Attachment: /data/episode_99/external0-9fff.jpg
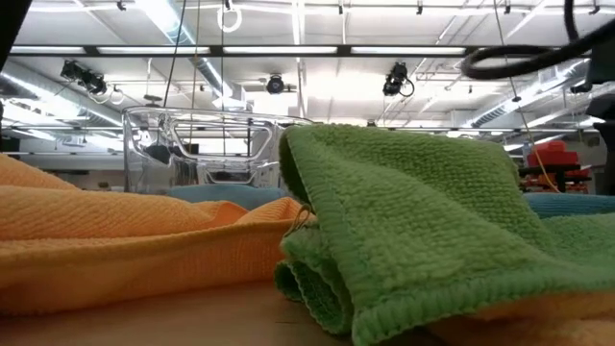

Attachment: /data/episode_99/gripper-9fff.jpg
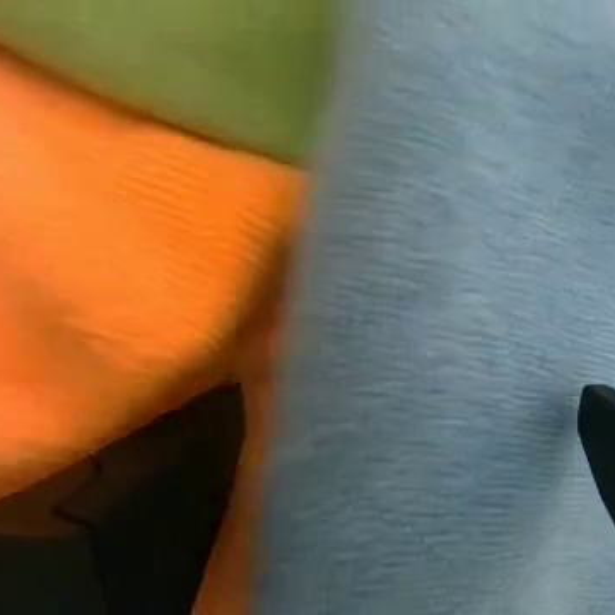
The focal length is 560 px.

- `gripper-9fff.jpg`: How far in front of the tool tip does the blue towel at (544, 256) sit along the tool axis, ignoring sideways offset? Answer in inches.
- 0.4in
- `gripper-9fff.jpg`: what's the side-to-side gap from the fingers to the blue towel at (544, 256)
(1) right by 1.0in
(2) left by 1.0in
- 1
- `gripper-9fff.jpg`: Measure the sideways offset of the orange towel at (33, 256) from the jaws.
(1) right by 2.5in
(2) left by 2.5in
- 2
